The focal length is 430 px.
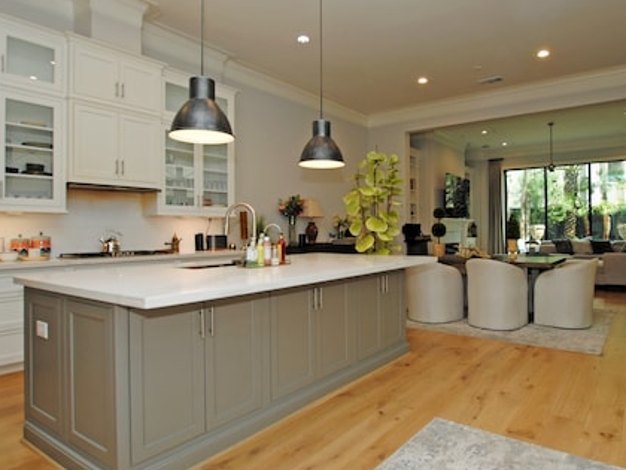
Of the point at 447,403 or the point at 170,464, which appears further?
the point at 447,403

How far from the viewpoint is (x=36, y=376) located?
98.1 inches

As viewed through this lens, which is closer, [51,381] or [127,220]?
[51,381]

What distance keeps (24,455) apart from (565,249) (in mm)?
9638

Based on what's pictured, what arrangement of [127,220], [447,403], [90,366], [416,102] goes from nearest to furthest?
1. [90,366]
2. [447,403]
3. [127,220]
4. [416,102]

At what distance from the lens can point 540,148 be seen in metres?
10.7

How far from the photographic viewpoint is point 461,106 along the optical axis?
6.91m

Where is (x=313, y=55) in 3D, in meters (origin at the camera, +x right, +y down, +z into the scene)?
(0.02, -2.23, 5.36)

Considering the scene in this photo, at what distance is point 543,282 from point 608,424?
2.57m

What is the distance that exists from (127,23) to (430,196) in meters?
6.74

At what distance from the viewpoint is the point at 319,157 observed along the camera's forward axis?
3473mm

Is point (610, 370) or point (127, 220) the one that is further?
point (127, 220)

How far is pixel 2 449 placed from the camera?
247cm

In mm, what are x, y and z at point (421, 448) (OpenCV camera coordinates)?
(569, 1108, 2239)

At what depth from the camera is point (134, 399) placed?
1991 millimetres

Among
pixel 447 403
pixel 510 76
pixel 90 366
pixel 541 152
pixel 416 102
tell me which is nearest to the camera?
pixel 90 366

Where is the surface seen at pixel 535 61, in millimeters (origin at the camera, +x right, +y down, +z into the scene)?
(2862, -2220, 5267)

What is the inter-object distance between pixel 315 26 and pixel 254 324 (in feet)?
11.3

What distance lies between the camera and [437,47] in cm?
496

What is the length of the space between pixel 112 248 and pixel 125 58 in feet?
6.02

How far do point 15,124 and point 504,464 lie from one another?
4.28 m

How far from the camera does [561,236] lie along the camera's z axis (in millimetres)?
10796

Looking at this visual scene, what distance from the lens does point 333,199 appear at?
7.44 meters
